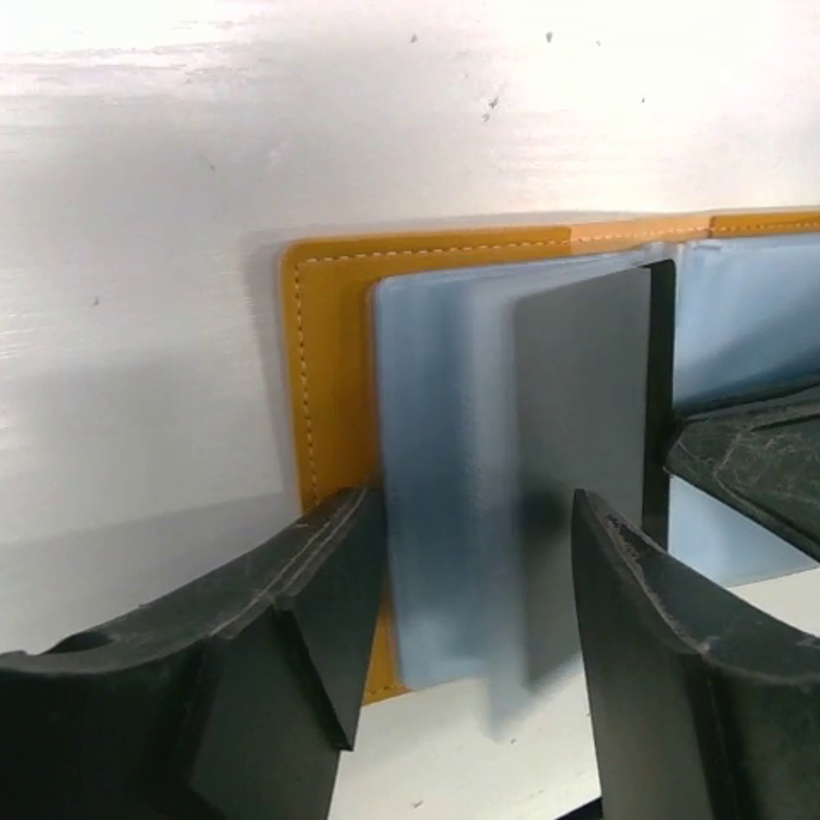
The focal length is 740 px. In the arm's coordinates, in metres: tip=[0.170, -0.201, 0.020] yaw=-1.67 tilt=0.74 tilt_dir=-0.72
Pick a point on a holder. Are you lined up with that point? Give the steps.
Holder: pixel (327, 376)
Spot straight below the gripper: (455, 485)
Offset right in the image ≈ -0.025 m
Offset up in the image ≈ 0.026 m
Image right, in the arm's axes = (cos(yaw), sin(yaw)) = (cos(-1.67), sin(-1.67)) = (-0.099, -0.995)
Image up, in the arm's axes = (-sin(yaw), cos(yaw)) = (0.995, -0.099)
Move = offset right * image right + offset up * image up = -0.025 * (-0.099, -0.995) + 0.026 * (0.995, -0.099) = (0.028, 0.022) m
Target = tip + move = (0.170, -0.201) + (0.028, 0.022) = (0.198, -0.179) m
Length of the move = sqrt(0.028^2 + 0.022^2) = 0.036 m
Lined up (within 0.02 m)? 0.036 >= 0.02, so no
